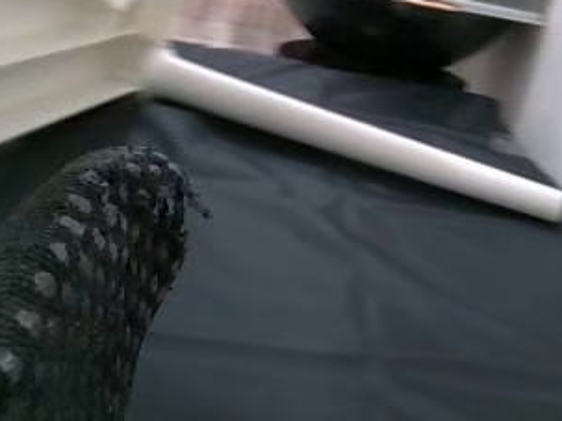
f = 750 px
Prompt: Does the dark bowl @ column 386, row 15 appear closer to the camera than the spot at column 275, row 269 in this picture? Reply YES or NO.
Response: NO

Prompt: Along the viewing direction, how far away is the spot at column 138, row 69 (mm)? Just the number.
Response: 608

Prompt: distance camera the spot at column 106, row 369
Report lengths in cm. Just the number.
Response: 7.9

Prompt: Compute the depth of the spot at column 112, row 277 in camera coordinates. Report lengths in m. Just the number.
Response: 0.079

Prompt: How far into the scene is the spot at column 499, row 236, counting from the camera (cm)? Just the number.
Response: 54.6

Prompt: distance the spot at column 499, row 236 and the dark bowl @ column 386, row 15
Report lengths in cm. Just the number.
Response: 43.7

